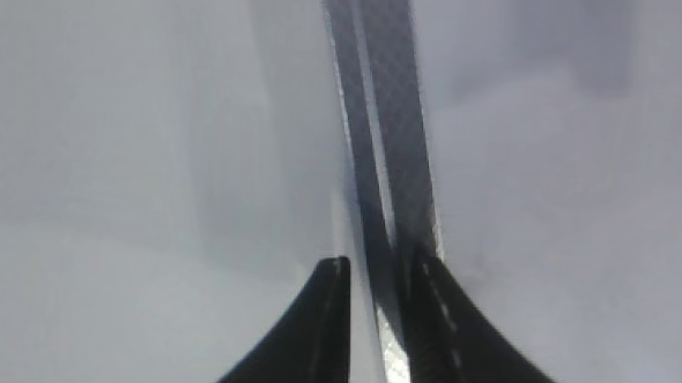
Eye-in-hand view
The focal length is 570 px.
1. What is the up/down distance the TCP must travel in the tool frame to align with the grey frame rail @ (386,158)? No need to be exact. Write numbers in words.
Three centimetres up.
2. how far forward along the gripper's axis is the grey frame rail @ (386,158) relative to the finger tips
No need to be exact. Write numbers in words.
One centimetre.
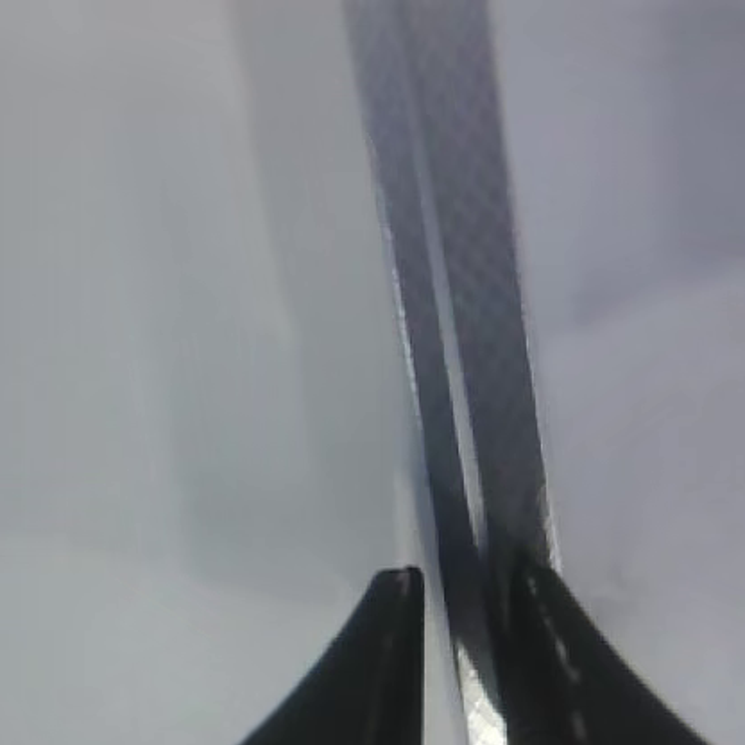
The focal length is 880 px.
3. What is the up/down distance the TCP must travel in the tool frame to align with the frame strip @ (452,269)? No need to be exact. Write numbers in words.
Five centimetres up.
